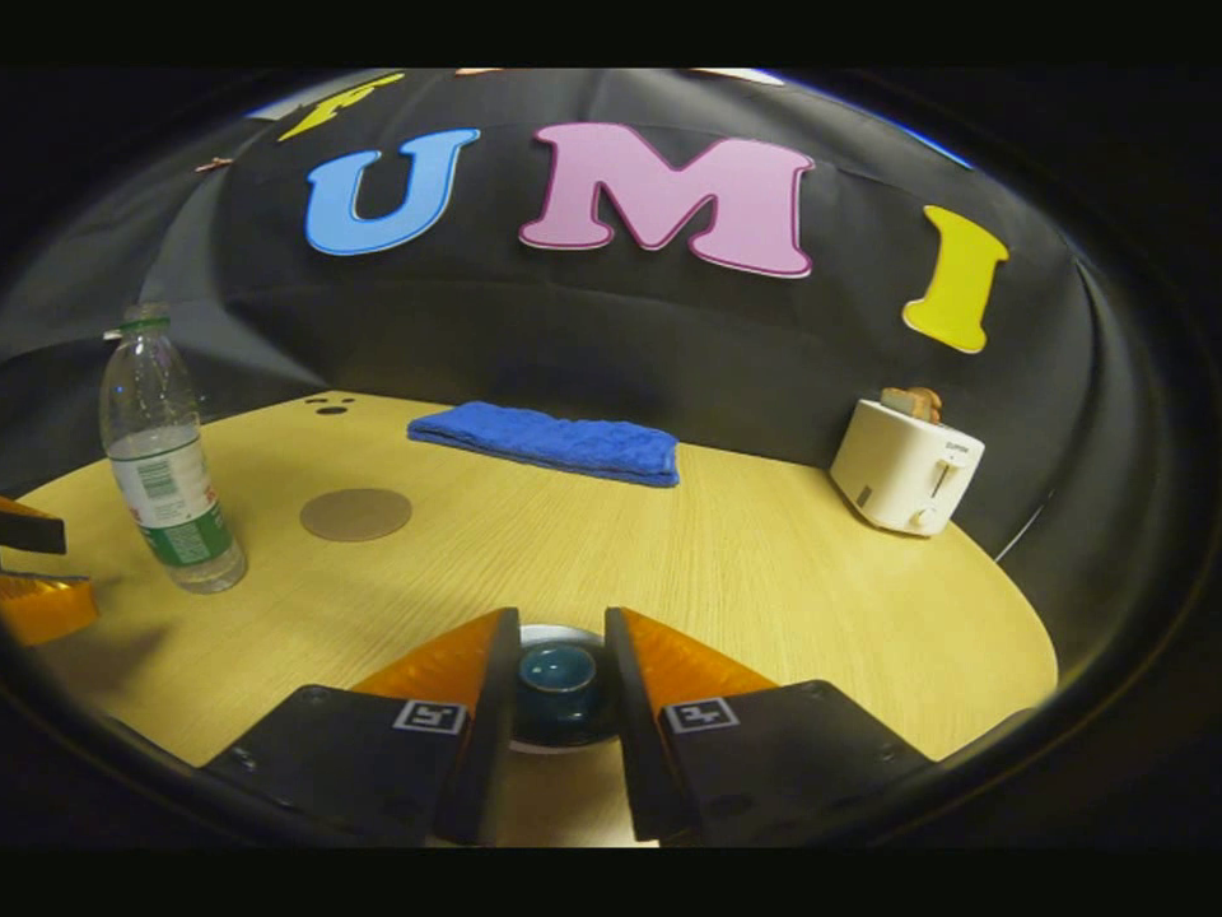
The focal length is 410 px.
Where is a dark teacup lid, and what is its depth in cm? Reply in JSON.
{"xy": [558, 670], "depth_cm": 11.1}
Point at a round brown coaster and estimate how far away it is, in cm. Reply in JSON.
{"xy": [357, 513], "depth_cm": 35.1}
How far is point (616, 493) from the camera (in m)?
0.462
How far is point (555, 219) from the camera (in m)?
0.485
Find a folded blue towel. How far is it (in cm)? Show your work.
Pixel: (547, 443)
Edge pixels: (418, 417), (676, 460)
Size in pixels = sqrt((676 - 418)**2 + (460 - 417)**2) = 262 px
Physical size ~ 37.6 cm
Depth = focal length * physical size / size in pixels = 410 * 37.6 / 262 = 58.8 cm
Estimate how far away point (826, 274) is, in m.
0.418
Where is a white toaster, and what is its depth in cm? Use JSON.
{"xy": [904, 465], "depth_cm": 36.6}
